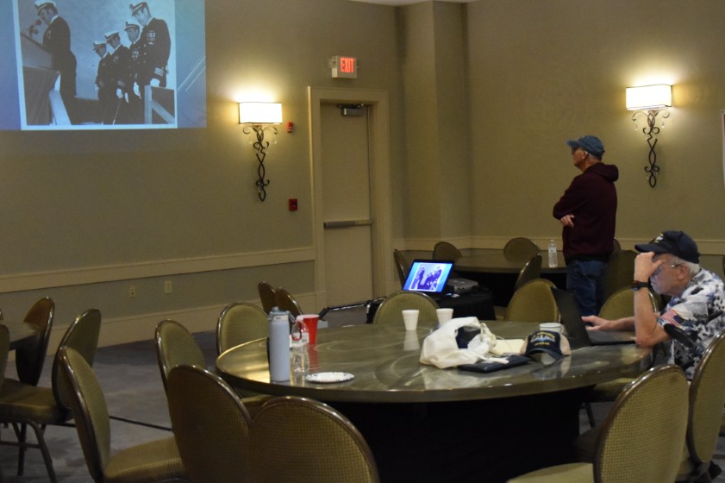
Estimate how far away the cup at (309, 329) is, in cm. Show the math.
Opposite edges: (309, 314), (309, 344)
Real size ≈ 13.4 cm
Size in pixels = 344 - 314 = 30 px
Focal length ≈ 1070 px
Distance = focal length * real size / size in pixels = 1070 * 13.4 / 30 = 477.9 cm
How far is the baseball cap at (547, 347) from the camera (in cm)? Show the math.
Opposite edges: (524, 350), (570, 350)
Real size ≈ 17.9 cm
Size in pixels = 570 - 524 = 46 px
Distance = focal length * real size / size in pixels = 1070 * 17.9 / 46 = 416.4 cm
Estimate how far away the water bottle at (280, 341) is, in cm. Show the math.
Opposite edges: (277, 308), (277, 383)
Real size ≈ 27.5 cm
Size in pixels = 383 - 308 = 75 px
Distance = focal length * real size / size in pixels = 1070 * 27.5 / 75 = 392.3 cm
